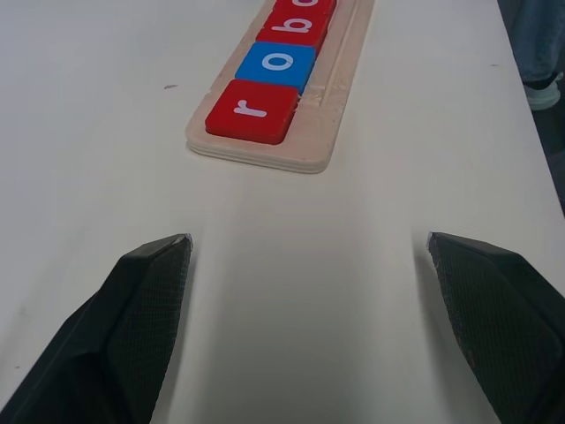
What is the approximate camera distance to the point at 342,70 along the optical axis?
6.59 inches

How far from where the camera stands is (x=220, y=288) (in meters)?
0.111

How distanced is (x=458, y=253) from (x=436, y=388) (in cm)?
3.8

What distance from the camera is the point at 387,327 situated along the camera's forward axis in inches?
4.03

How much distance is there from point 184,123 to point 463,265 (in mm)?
128

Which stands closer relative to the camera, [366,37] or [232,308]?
[232,308]

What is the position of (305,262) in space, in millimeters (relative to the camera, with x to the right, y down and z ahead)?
(7, 16, 115)

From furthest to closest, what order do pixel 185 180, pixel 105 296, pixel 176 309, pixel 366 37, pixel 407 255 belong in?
pixel 366 37
pixel 185 180
pixel 407 255
pixel 176 309
pixel 105 296

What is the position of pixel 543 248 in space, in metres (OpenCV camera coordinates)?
(0.088, 0.012, 0.116)

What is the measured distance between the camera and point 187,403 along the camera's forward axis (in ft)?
0.303

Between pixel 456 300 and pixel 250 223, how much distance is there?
0.070 m

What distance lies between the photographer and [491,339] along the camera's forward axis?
0.237 ft

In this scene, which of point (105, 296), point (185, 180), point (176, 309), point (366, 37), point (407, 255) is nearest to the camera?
point (105, 296)

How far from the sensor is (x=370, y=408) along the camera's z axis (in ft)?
0.296

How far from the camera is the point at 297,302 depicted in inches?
4.23

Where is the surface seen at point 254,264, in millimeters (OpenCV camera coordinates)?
(-9, 17, 115)

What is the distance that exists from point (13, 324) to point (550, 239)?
17.7 cm

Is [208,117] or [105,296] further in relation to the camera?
[208,117]

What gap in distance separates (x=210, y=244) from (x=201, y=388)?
45 mm

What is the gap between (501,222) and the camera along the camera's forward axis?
12.2cm

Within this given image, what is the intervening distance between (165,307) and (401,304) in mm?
68

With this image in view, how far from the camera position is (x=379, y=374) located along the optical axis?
0.095 metres

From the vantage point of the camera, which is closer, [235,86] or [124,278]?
[124,278]
